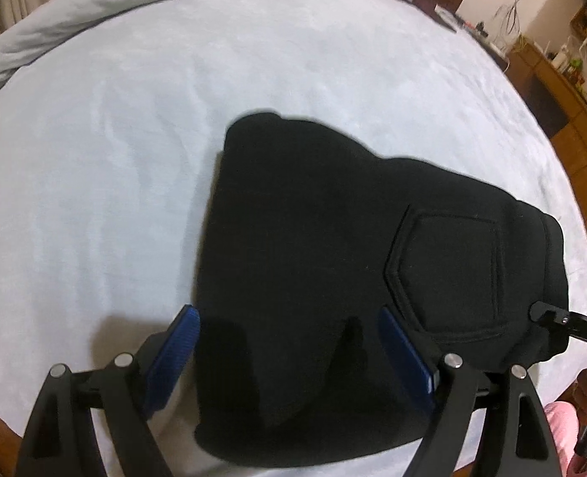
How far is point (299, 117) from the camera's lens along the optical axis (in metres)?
0.22

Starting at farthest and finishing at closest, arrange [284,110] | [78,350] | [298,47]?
[298,47] > [284,110] > [78,350]

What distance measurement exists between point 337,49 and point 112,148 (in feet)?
1.07

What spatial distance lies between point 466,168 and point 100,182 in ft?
1.20

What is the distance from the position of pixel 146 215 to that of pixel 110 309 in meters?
0.07

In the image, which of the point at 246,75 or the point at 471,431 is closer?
the point at 471,431

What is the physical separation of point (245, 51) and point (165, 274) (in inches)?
11.10

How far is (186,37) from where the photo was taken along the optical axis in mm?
260

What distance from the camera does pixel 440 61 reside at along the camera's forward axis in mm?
398

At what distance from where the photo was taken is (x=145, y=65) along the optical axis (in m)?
0.22

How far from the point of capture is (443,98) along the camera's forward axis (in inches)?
12.42

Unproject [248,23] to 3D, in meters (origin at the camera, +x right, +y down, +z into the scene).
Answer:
(-0.069, -0.342, 0.304)

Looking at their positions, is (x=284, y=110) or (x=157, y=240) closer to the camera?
(x=157, y=240)

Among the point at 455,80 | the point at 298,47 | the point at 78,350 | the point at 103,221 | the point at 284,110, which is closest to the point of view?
the point at 78,350

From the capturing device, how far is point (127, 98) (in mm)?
194

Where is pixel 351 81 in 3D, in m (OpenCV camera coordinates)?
(0.071, -0.191, 0.270)

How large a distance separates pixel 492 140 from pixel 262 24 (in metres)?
0.40

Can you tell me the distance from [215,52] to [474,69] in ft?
2.03

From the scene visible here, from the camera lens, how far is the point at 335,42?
31.9 cm

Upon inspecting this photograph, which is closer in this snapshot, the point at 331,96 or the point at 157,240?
the point at 157,240

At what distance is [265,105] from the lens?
21.9 centimetres

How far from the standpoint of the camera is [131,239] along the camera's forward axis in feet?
0.48

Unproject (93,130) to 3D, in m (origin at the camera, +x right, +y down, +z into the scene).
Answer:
(-0.184, -0.102, 0.172)
